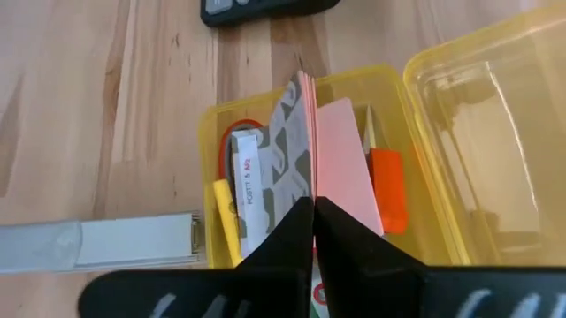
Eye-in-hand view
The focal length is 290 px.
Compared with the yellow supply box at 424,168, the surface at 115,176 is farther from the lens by 0.037m.
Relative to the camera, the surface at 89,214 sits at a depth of 0.208m.
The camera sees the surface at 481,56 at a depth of 0.188m.
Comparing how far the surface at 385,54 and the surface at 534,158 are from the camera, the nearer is the surface at 534,158.
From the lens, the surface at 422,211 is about 0.170m away.
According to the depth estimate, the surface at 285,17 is 0.221m from the camera.
